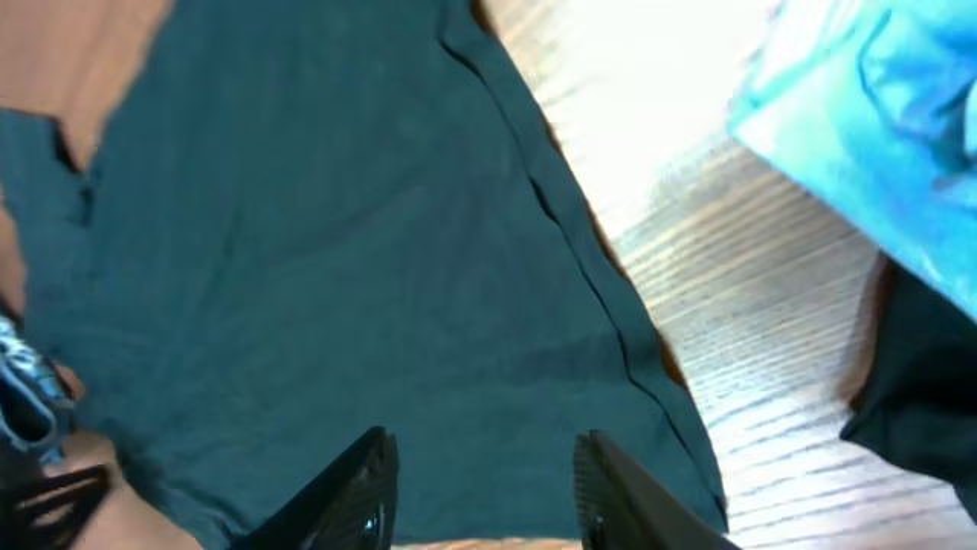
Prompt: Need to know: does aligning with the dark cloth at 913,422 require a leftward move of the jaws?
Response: no

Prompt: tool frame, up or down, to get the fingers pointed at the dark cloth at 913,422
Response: down

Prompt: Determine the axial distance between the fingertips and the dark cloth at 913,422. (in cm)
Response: 6.2

